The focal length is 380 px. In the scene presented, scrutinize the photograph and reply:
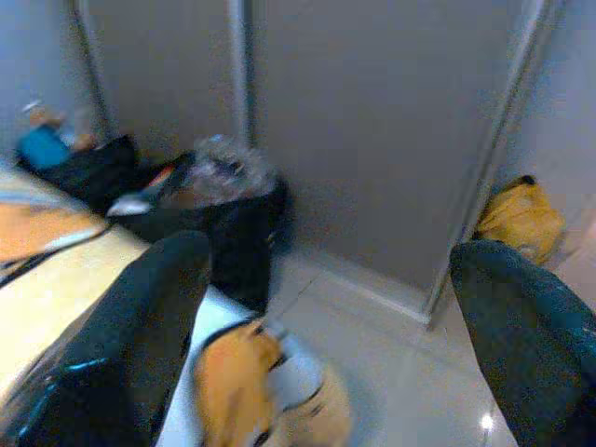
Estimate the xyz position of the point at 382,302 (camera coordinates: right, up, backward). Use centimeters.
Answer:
(22.4, -21.1, -104.0)

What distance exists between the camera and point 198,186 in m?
0.975

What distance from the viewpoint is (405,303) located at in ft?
3.359

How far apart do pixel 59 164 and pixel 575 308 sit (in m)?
1.276

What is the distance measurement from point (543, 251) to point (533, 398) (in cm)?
115.7

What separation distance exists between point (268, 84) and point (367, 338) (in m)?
0.676

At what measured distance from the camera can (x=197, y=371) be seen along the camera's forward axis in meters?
0.236

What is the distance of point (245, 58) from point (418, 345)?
81.6cm

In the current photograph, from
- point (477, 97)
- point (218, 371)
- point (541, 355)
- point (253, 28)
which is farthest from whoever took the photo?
point (253, 28)

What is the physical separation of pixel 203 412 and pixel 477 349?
18.6 centimetres

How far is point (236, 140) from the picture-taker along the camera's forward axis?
1.057 meters

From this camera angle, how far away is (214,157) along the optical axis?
3.316 ft

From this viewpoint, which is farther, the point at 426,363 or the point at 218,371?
the point at 426,363

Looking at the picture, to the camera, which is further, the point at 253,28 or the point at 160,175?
the point at 160,175

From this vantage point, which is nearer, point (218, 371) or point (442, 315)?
point (218, 371)

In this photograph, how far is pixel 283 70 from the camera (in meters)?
0.893

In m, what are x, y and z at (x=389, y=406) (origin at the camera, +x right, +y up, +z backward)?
(0.194, -0.394, -0.826)

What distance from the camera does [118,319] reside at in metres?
0.063

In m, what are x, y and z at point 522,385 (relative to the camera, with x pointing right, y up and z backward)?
(0.043, -0.031, -0.072)

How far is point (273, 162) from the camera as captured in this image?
1065mm

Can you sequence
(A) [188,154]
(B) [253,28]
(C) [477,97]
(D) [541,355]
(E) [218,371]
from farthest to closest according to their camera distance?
(A) [188,154]
(B) [253,28]
(C) [477,97]
(E) [218,371]
(D) [541,355]

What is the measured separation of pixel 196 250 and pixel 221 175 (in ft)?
2.977

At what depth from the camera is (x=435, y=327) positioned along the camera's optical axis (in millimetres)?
969
